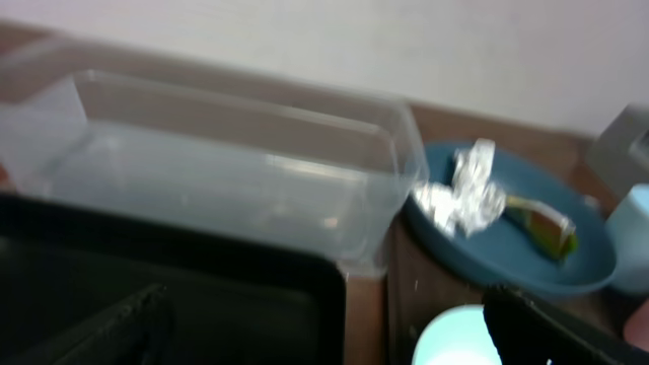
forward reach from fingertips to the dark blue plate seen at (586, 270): 15.7 cm
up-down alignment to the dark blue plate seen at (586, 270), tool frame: down by 12.5 cm
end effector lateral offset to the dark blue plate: right by 23.2 cm
